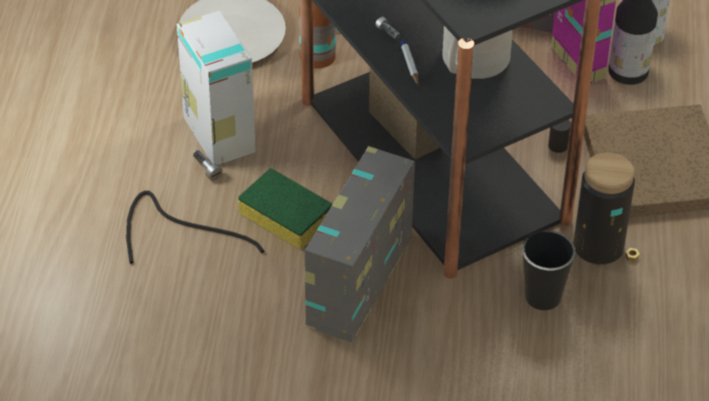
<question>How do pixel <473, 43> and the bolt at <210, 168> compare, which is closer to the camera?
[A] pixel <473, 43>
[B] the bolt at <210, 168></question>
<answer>A</answer>
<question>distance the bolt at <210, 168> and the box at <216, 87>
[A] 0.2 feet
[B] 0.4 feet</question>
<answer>B</answer>
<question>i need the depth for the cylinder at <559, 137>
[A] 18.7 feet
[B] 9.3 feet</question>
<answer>B</answer>
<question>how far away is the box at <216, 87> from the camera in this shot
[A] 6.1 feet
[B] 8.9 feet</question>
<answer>B</answer>
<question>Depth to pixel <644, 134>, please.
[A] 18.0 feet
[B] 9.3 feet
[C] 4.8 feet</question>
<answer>B</answer>
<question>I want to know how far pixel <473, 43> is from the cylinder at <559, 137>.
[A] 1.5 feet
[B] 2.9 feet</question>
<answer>A</answer>
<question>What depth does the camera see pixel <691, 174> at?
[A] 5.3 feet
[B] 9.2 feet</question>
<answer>B</answer>
